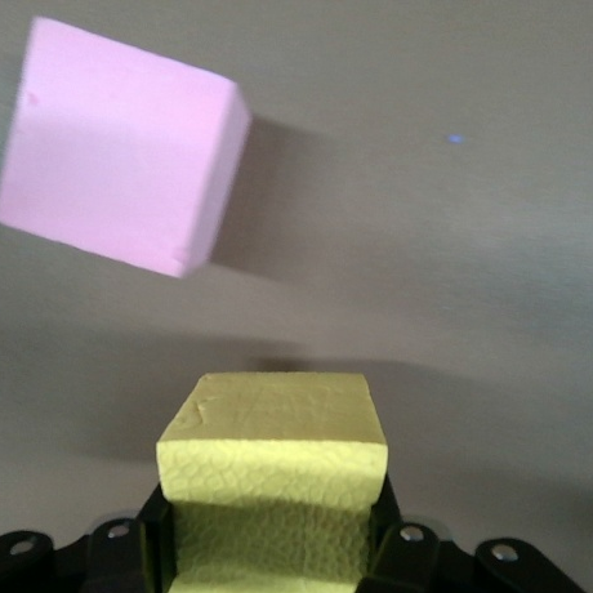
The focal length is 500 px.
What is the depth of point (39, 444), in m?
0.231
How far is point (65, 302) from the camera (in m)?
0.219
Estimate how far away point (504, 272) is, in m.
0.224
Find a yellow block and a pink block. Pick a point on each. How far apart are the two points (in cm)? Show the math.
Yellow block: at (272, 458), depth ≈ 12.3 cm
Pink block: at (126, 141), depth ≈ 15.2 cm
Gap in the image plane ≈ 10.0 cm
Depth gap = 15.2 − 12.3 = 2.9 cm
Straight-line distance = √(gap in the image plane² + depth gap²) = √(10.0² + 2.9²) = 10.4 cm
